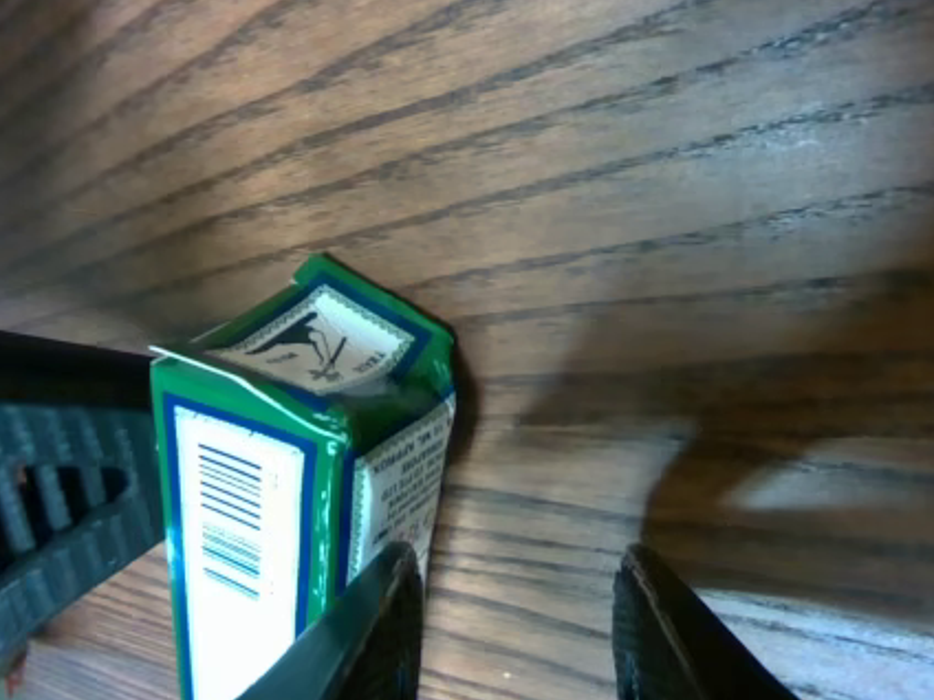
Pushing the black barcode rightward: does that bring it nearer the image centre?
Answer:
yes
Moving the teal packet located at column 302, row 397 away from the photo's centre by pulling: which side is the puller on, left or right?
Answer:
left
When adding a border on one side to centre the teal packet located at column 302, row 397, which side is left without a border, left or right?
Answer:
right
